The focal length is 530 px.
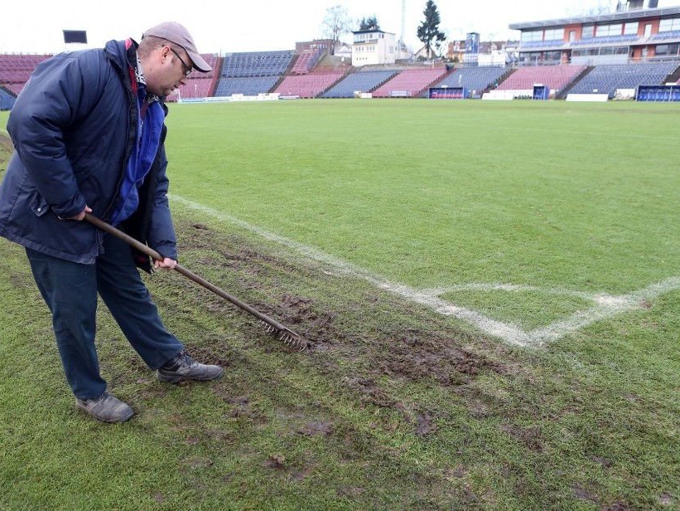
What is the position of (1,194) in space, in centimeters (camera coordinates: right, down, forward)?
(-156, -28, 241)

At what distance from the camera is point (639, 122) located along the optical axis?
1942 cm

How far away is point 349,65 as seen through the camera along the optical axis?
234ft

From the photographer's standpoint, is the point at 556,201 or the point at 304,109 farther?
the point at 304,109

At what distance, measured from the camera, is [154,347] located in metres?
2.96

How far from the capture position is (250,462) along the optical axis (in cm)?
241

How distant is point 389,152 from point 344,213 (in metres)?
5.68

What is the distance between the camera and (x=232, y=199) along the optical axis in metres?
7.60

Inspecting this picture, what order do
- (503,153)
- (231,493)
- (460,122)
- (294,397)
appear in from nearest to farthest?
(231,493) < (294,397) < (503,153) < (460,122)

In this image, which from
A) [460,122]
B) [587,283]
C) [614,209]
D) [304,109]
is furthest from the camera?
[304,109]

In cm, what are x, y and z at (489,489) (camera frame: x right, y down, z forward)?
(63, 99, 225)

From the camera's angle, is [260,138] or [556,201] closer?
[556,201]

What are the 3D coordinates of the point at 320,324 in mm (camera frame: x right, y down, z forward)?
(-140, 489, 3739)

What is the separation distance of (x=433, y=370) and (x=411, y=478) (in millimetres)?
912

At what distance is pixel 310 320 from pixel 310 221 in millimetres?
2726

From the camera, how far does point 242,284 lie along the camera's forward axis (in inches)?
175

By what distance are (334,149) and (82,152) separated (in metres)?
10.3

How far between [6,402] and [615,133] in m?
16.7

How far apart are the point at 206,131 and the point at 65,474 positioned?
16.7 metres

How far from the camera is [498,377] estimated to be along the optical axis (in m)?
3.07

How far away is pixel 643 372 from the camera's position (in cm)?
309

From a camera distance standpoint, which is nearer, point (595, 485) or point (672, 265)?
point (595, 485)

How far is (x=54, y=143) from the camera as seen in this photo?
7.18 feet
